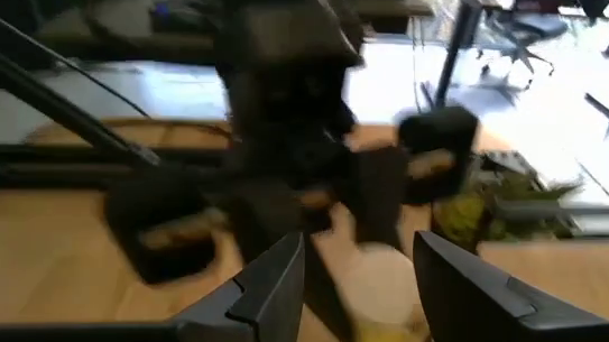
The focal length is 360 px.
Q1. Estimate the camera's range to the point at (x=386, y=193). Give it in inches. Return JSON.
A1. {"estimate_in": 6.6}

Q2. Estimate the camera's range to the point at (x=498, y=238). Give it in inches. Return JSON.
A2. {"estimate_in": 13.3}

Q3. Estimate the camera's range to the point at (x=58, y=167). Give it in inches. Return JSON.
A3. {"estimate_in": 19.2}

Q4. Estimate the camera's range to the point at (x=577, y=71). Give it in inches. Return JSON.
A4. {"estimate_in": 122.2}

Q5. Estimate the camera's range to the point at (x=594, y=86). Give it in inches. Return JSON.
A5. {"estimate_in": 112.9}

